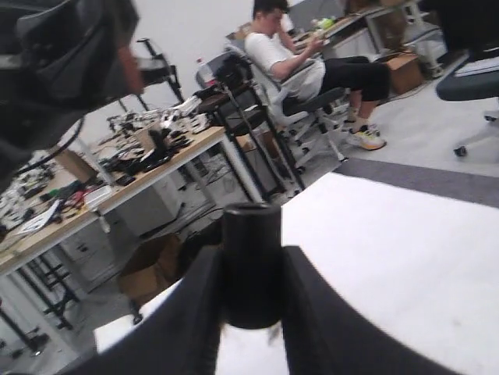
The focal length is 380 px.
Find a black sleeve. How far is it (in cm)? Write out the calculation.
Pixel: (251, 266)
Edges: (251, 202), (253, 329)
Span in pixels = sqrt((253 - 251)^2 + (329 - 202)^2) = 127 px
Real span: about 3.5 cm
Distance = focal length * real span / span in pixels = 380 * 3.5 / 127 = 10.5 cm
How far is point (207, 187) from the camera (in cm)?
342.3
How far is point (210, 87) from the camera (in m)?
2.27
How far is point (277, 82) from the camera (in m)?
2.58
